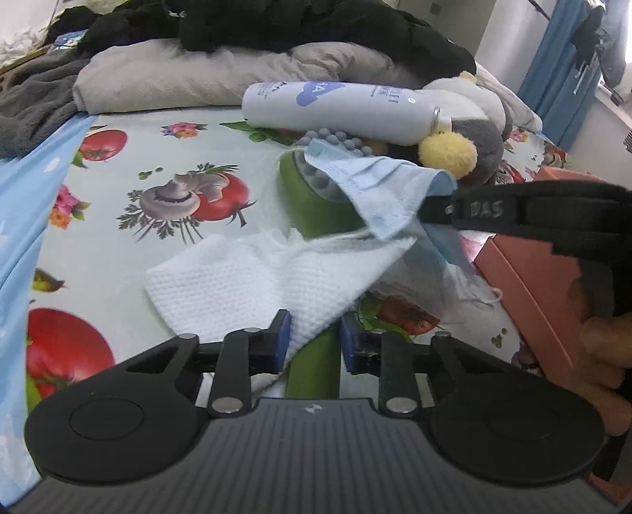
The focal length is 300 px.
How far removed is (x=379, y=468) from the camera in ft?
0.133

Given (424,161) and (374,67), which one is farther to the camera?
(374,67)

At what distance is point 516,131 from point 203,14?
0.769 metres

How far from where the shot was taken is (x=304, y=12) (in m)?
0.391

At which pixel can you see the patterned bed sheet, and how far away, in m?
(130,157), 0.271 m

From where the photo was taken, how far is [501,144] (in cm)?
29.5

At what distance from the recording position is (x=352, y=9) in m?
0.383

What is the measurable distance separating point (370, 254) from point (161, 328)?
0.139m

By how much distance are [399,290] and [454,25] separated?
2.252 m

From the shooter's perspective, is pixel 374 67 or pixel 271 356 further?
pixel 374 67

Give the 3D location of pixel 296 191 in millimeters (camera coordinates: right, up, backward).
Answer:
(-16, 49, -247)

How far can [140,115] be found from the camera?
33.4cm

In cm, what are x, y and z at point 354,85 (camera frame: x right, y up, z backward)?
(4.1, 17.2, -27.4)

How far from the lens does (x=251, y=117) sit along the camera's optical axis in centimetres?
32.8

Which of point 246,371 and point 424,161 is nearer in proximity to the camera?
point 246,371

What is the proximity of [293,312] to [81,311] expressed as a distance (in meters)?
0.147

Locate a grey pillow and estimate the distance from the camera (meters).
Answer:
(189, 75), 0.357 meters

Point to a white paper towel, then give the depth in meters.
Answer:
(245,276), 0.179 meters

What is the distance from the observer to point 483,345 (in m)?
0.212

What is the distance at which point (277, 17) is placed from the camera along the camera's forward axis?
15.31 inches

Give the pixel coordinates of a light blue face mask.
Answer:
(379, 185)
